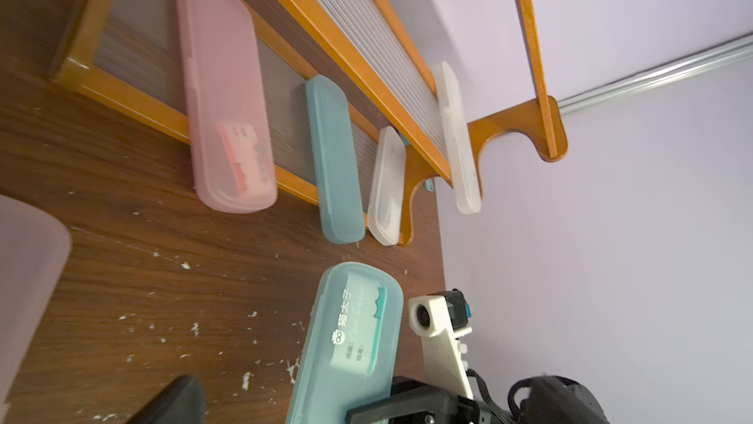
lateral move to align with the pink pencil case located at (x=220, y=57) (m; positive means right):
-0.15
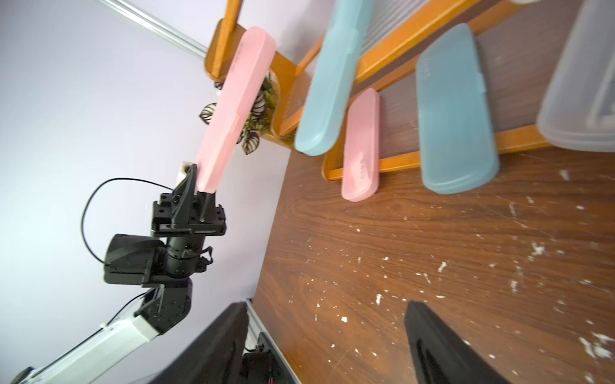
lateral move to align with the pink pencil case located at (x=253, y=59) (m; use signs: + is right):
-0.08
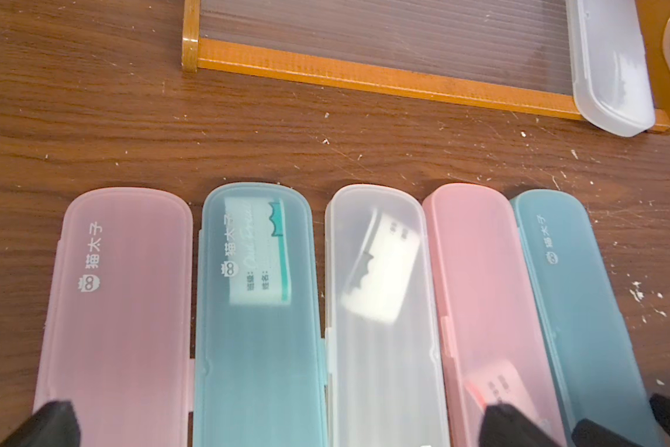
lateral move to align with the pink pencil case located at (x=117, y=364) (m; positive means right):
-0.09
